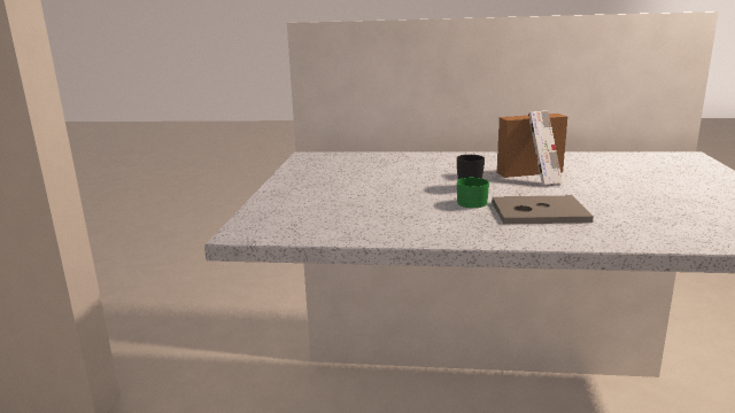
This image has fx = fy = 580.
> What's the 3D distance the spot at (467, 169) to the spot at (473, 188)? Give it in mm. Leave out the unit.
103
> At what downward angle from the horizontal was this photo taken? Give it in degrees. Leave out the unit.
19
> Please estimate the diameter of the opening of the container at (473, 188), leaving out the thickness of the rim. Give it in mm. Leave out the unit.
57
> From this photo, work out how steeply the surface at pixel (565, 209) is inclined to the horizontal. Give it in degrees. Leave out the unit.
0
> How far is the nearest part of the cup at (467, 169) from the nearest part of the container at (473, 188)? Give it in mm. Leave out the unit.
42
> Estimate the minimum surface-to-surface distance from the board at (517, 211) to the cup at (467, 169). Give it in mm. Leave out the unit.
76
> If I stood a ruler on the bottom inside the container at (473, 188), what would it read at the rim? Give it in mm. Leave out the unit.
38
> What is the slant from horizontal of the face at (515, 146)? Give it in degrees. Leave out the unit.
90
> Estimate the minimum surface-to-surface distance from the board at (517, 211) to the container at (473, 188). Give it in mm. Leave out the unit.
9
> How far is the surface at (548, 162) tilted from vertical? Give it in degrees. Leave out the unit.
32
